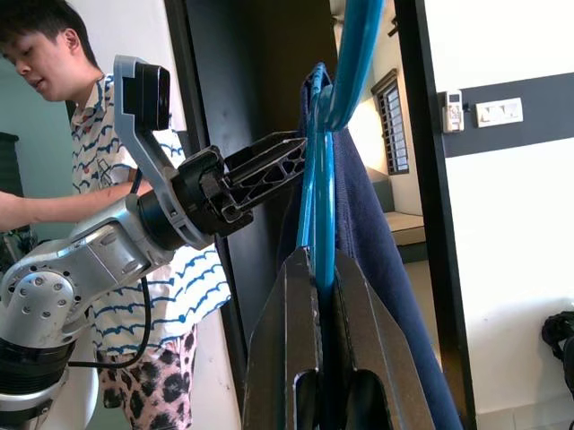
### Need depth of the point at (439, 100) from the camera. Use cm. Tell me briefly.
Approximately 113.8 centimeters.

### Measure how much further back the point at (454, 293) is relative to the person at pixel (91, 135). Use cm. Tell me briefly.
29.6 centimeters, approximately.

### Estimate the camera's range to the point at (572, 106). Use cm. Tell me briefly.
The depth is 116.1 centimeters.

